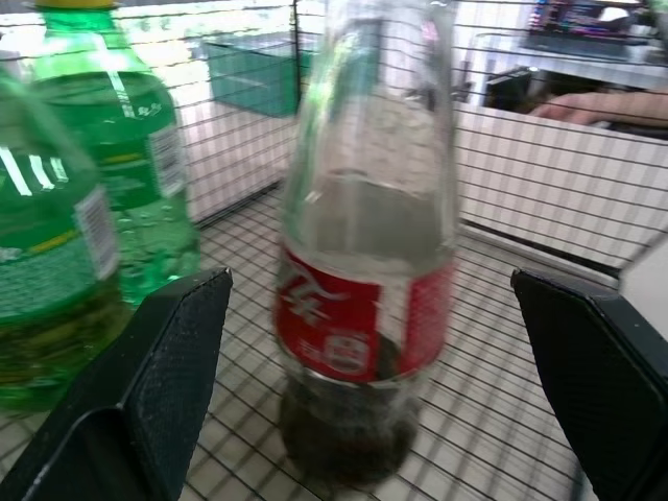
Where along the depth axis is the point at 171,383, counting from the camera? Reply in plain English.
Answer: Looking through the camera, the point at 171,383 is about 6.5 centimeters away.
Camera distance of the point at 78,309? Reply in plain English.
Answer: From the lens, the point at 78,309 is about 14.5 centimeters away.
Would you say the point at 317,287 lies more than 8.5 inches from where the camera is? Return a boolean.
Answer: False
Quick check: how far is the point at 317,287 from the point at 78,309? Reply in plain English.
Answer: As the crow flies, the point at 317,287 to the point at 78,309 is 9.5 centimeters.
